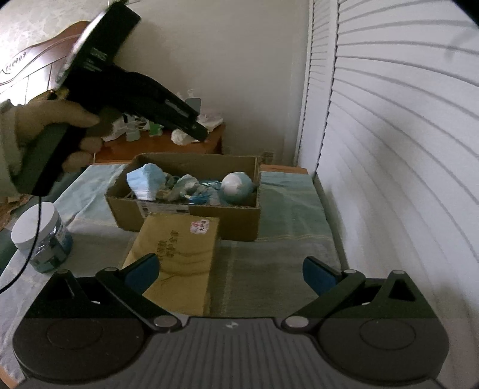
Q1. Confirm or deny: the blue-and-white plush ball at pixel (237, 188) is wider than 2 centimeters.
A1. Yes

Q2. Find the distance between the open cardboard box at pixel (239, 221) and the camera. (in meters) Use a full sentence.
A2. The z-distance from the camera to the open cardboard box at pixel (239, 221) is 0.289 meters.

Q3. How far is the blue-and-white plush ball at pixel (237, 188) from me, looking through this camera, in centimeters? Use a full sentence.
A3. The distance between the lens and the blue-and-white plush ball at pixel (237, 188) is 31.3 centimeters.

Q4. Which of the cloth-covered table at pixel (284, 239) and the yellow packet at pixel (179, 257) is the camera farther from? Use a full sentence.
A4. In this photo, of the cloth-covered table at pixel (284, 239) and the yellow packet at pixel (179, 257), the more distant one is the cloth-covered table.

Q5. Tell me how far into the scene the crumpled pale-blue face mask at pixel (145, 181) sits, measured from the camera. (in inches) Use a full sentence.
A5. Measured from the camera, the crumpled pale-blue face mask at pixel (145, 181) is 10.9 inches away.

